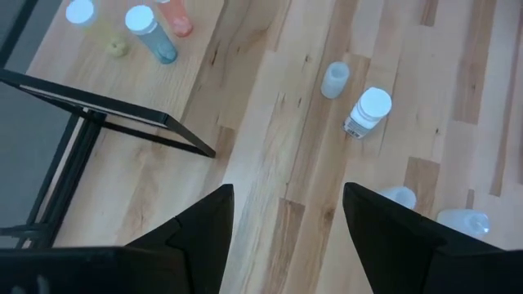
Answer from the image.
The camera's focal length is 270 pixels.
**Question:** How far do the fingertips need to slide left or right to match up with the orange-bodied bottle @ [181, 16] in m?
**Answer:** 0.100 to the left

**Question:** How far do the fingertips need to slide left or right to match up with the cap @ [140, 21] in m?
**Answer:** 0.122 to the left

**Question:** How far do the fingertips need to slide left or right to match up with the white-capped medicine bottle @ [373, 106] in m?
**Answer:** 0.127 to the right

**Question:** How far do the fingertips need to slide left or right to match up with the small white-capped bottle @ [337, 76] in m?
**Answer:** 0.091 to the right

**Question:** In the wrist image, what vertical offset does the small white-capped bottle @ [337, 76] have from the end effector's pointing axis in m?
**Answer:** 0.026 up

**Question:** Would moving the gripper 0.13 m in its pointing direction leave it still before the orange-bodied bottle @ [181, 16]? (yes/no)
**Answer:** Yes.

